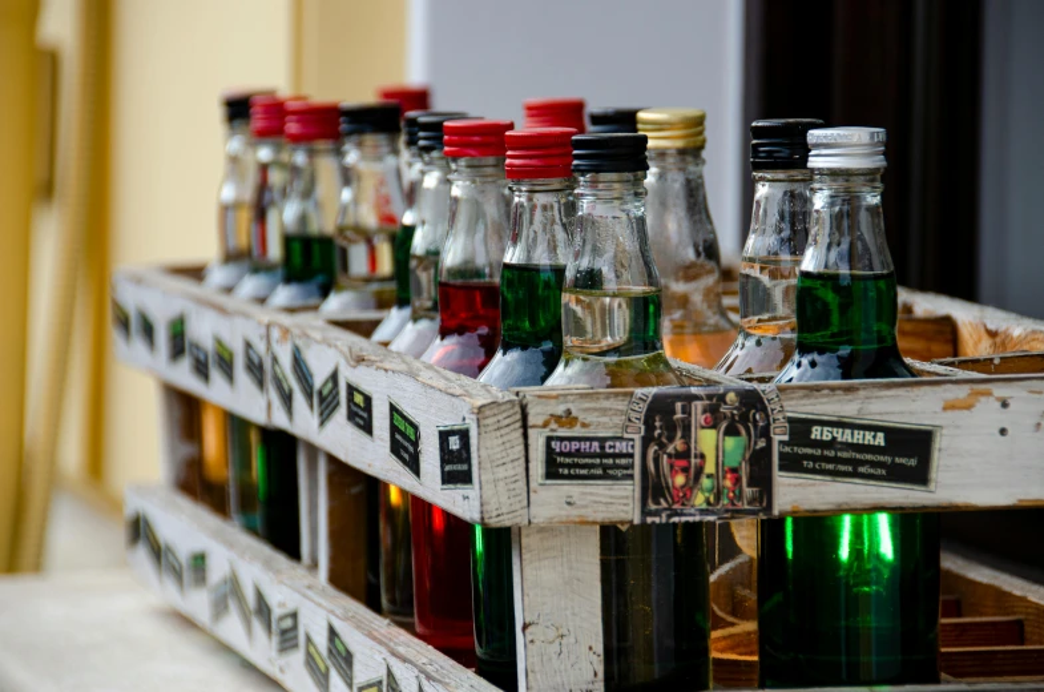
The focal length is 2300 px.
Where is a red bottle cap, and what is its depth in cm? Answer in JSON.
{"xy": [475, 137], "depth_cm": 101.8}
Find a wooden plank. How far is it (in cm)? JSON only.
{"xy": [561, 608], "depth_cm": 92.4}
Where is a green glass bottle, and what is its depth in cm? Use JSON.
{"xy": [850, 559], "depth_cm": 94.3}
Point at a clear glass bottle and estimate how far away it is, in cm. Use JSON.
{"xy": [523, 351], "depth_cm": 98.9}
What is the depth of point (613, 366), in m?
0.946
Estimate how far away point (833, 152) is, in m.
0.919
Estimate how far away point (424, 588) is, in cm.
103.8
